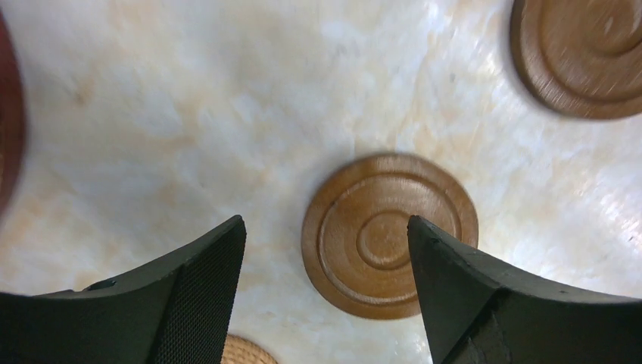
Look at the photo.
Question: Left or right: which way must the jaws travel to line up with the wooden coaster at (12, 108)?
Answer: Left

Question: Left or right: which way must the jaws travel to line up with the brown coaster at (391, 187)?
Answer: Right

